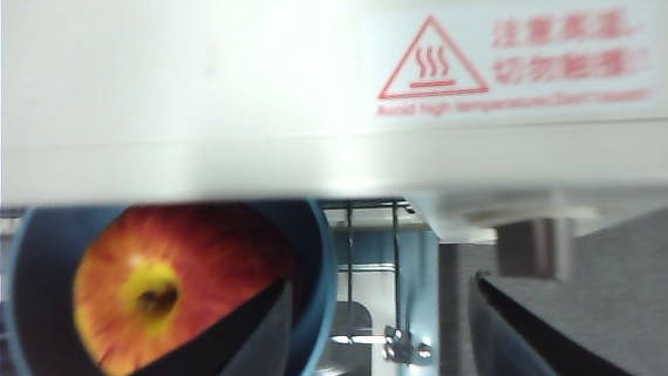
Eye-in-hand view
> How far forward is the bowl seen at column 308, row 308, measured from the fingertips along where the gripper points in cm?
That'd be 4.3 centimeters.
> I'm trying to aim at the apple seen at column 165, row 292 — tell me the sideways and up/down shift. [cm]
Needs 6.9 centimeters to the left and 1.8 centimeters down to point at the apple seen at column 165, row 292.
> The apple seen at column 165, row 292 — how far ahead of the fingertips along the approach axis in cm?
2.9 centimeters in the pointing direction.
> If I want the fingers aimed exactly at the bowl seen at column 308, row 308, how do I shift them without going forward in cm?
2.6 centimeters to the left and 3.4 centimeters down.
